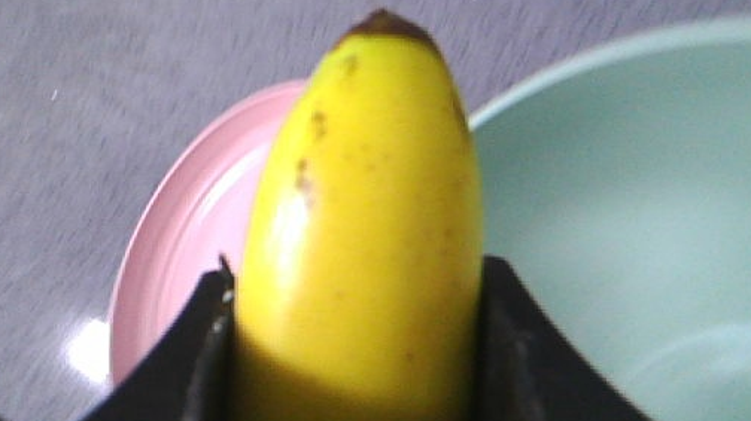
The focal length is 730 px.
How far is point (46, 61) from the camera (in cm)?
69.5
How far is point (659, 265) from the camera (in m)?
0.23
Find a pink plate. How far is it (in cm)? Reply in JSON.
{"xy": [194, 219], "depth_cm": 42.9}
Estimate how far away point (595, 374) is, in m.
0.08
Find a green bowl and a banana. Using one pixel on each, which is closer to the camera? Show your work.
Green bowl: at (638, 159), depth ≈ 21.6 cm
Banana: at (361, 275), depth ≈ 8.7 cm
Compare the depths: 8.7 < 21.6
Answer: banana
